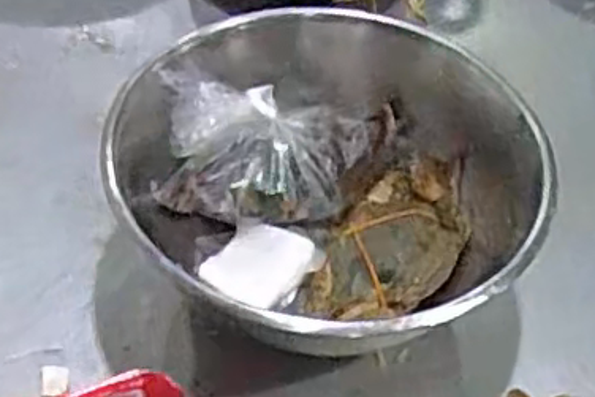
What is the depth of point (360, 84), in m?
0.516
